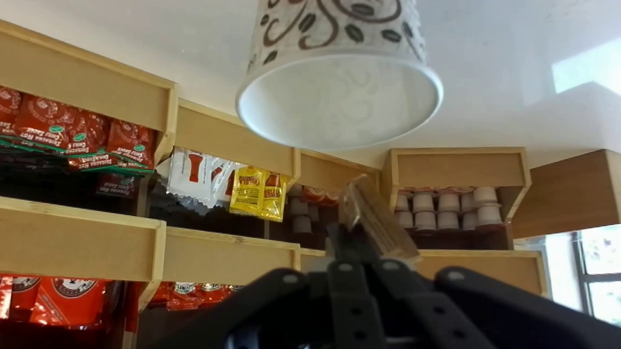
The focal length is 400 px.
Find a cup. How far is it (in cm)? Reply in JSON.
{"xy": [333, 32], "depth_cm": 14.4}
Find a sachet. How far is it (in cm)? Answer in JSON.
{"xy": [385, 226], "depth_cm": 15.8}
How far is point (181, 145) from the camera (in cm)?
38.5
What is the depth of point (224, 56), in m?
0.33
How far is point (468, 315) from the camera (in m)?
0.11
